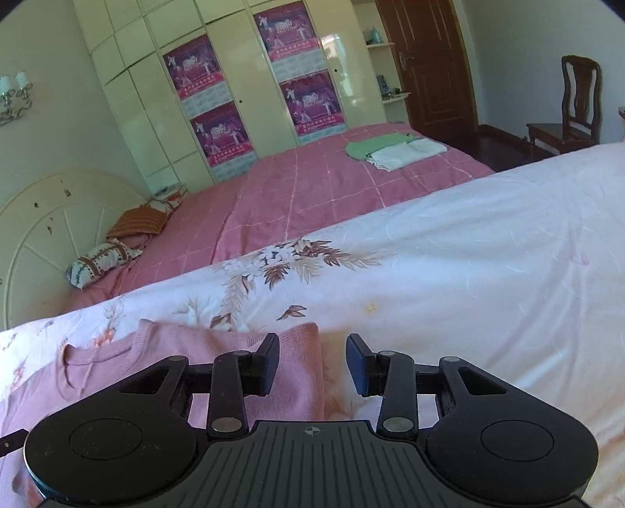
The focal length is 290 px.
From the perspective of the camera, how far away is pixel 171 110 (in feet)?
5.960

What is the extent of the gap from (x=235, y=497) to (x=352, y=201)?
899 mm

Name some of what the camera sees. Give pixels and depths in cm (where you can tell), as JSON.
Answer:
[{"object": "wooden chair", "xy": [566, 113]}, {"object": "pink checked bedspread", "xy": [305, 188], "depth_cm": 108.4}, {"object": "quilt", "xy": [469, 274], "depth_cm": 19.6}]

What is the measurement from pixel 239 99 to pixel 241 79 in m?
0.162

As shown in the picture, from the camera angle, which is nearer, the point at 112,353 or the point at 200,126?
the point at 112,353

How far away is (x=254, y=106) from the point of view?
189.6 cm

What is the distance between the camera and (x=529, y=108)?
64.19 inches

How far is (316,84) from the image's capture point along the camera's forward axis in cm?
183.4

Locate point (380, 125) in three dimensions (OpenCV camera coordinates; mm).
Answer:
(404, -866, 1546)

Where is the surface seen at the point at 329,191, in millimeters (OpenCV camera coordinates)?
(59, -283, 1004)

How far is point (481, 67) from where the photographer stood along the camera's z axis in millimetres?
1931

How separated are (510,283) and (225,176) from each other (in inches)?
91.08

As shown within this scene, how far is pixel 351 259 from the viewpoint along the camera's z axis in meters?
0.253

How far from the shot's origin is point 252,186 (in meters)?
1.308

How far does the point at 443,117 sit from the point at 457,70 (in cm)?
52.6

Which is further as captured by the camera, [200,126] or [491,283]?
[200,126]

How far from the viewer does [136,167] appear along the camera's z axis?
6.589 feet

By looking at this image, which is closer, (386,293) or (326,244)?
(386,293)
